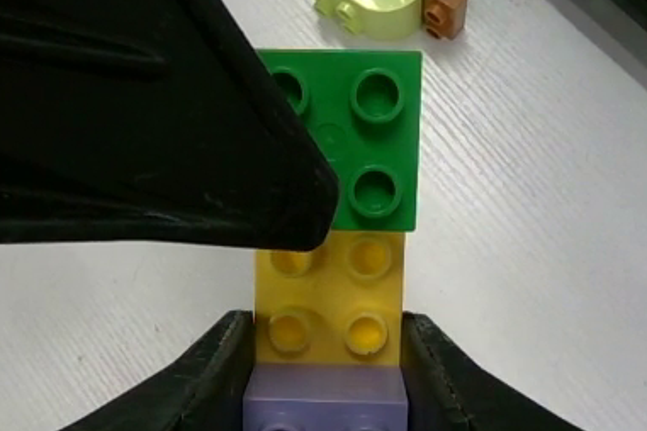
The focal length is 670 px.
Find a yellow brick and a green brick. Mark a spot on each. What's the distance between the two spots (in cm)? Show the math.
Yellow brick: pixel (328, 302), depth ~ 13.6 cm
Green brick: pixel (355, 100), depth ~ 11.2 cm
Gap in the image plane ~ 3.7 cm
Depth gap = 13.6 - 11.2 = 2.4 cm
Total distance = sqrt(gap in the image plane**2 + depth gap**2) = sqrt(3.7**2 + 2.4**2) = 4.4 cm
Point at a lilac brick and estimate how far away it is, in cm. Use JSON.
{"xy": [325, 426], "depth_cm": 12.2}
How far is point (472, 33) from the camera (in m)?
0.299
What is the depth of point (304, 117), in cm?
11.5
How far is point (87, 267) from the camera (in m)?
0.310
